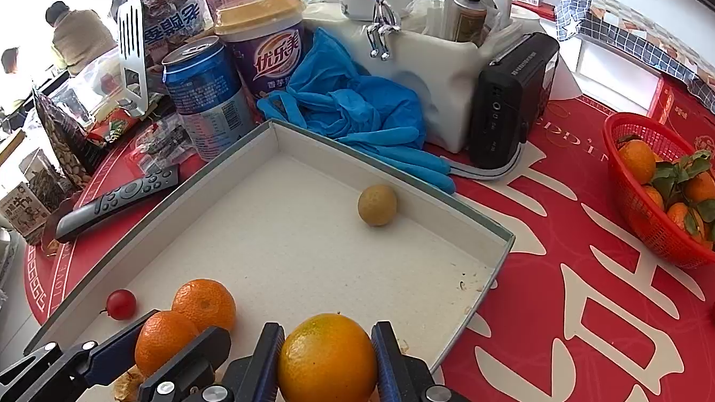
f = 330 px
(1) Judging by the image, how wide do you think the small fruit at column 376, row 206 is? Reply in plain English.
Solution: Best guess: 2.5cm.
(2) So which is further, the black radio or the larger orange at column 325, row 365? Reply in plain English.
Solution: The black radio, I'd say.
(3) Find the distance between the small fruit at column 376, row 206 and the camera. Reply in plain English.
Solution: That's 20.4cm.
